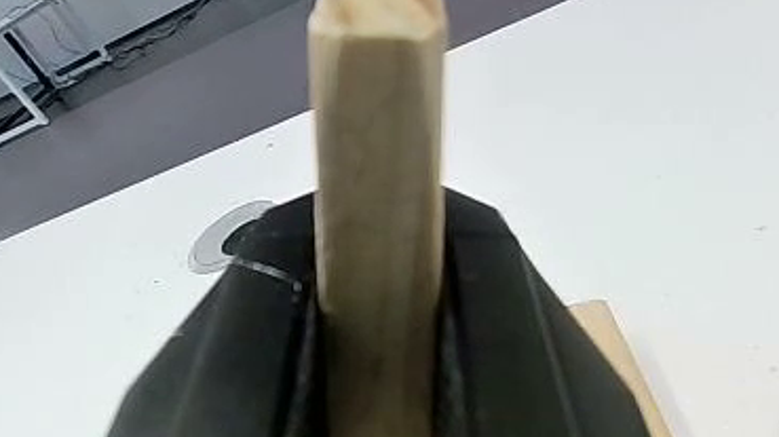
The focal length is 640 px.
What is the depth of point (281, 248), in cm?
7.3
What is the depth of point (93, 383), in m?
0.305
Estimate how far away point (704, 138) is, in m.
0.259
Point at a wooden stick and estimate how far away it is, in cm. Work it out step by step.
Position in the image: (364, 125)
Edges: (319, 298), (438, 298)
Span in the image = 438 - 319 = 119 px
Actual span ≈ 1.2 cm
Depth = focal length * actual span / span in the image = 640 * 1.2 / 119 = 6.5 cm
